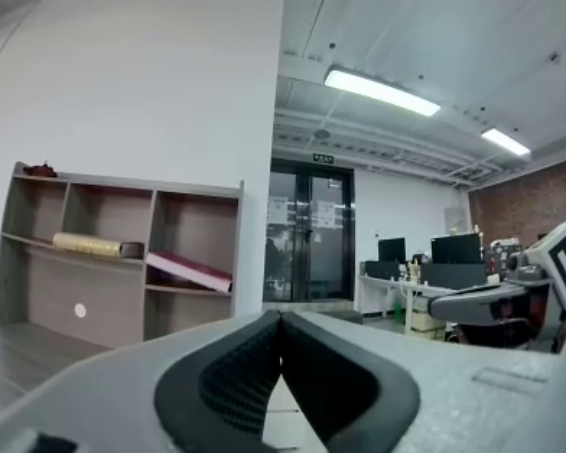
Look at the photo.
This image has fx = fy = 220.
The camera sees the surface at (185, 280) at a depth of 680 mm.
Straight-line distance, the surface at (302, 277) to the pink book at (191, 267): 3070 mm.
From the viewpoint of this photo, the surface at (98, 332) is 605 mm away.
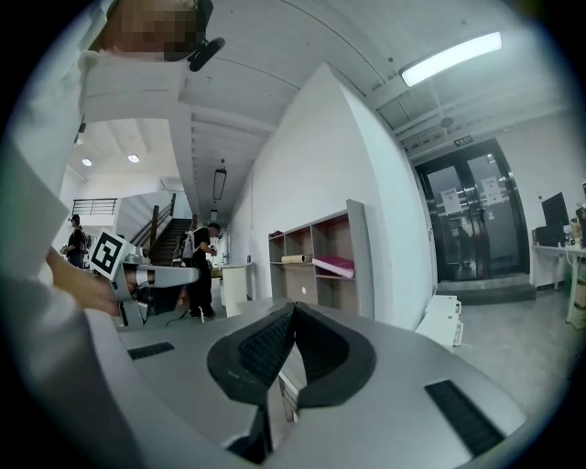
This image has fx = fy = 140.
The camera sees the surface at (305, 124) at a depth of 1042 mm.
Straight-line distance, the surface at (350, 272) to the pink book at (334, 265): 85 mm.
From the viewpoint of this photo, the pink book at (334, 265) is 591 mm away.
